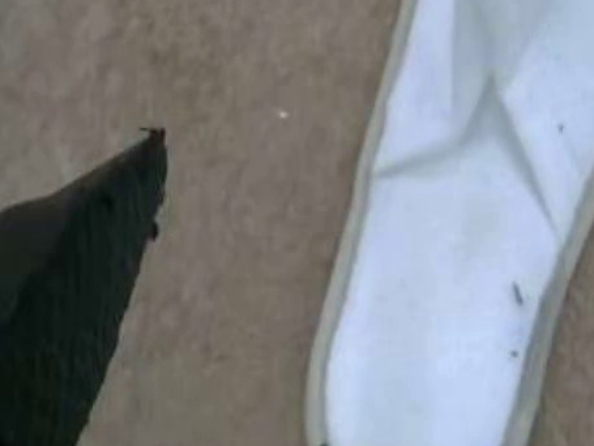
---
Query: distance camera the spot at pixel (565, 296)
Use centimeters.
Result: 23.9
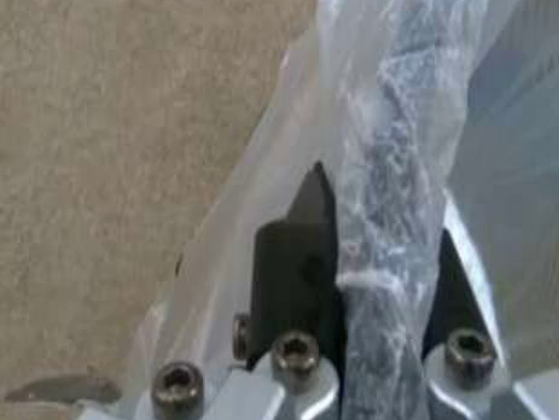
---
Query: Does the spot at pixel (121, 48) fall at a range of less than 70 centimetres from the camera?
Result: yes
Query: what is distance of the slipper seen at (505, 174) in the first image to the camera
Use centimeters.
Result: 23.2
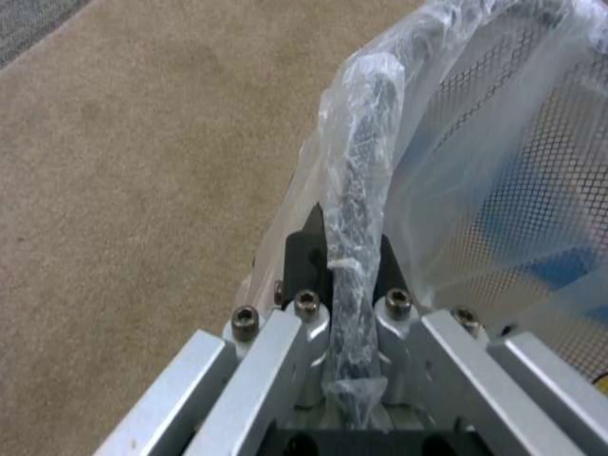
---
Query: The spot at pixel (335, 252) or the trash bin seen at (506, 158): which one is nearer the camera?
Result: spot at pixel (335, 252)
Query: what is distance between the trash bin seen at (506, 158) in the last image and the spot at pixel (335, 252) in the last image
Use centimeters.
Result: 14.3
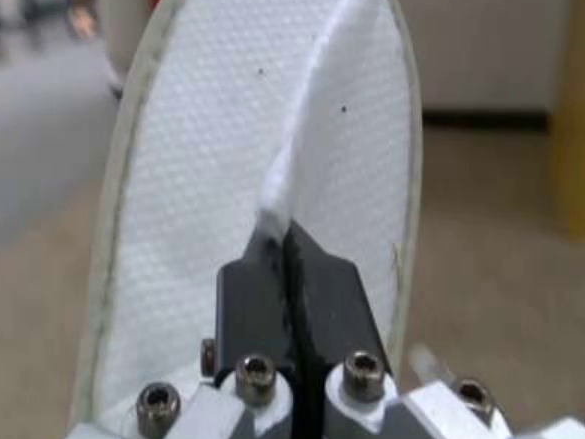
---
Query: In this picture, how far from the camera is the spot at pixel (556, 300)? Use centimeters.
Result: 85.5
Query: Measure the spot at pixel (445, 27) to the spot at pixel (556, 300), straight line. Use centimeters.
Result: 88.4
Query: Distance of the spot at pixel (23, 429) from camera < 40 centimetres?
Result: no
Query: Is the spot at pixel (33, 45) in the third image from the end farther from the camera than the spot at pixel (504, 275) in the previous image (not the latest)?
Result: yes
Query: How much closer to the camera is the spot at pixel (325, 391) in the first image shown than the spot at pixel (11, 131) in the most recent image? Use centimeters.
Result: 177.7
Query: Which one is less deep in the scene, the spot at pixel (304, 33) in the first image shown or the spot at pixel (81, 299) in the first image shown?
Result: spot at pixel (81, 299) in the first image shown
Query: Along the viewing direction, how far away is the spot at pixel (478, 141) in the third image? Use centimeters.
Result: 17.6
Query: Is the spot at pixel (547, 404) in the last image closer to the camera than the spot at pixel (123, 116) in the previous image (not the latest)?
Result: no
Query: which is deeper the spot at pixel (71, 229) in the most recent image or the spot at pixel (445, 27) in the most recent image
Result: spot at pixel (445, 27) in the most recent image
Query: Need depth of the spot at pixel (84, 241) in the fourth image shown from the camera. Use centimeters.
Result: 112.6
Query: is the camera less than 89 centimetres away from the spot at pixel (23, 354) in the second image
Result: yes
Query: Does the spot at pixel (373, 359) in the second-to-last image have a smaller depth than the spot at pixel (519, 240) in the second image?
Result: yes
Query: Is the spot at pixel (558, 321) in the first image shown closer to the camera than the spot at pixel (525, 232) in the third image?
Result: no
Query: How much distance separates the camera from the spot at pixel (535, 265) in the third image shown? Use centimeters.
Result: 20.7
